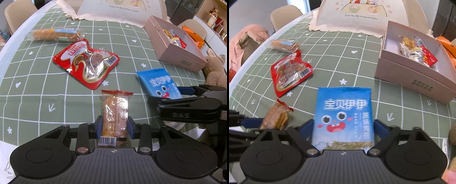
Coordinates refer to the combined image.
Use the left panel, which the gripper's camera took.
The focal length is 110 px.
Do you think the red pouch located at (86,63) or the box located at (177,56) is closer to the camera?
red pouch
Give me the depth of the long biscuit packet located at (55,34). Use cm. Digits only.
21.0
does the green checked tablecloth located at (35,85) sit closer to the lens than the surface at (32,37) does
yes
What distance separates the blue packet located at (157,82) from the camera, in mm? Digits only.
209
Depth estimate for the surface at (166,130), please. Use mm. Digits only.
83
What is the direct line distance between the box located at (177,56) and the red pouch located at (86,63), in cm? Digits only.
25.1
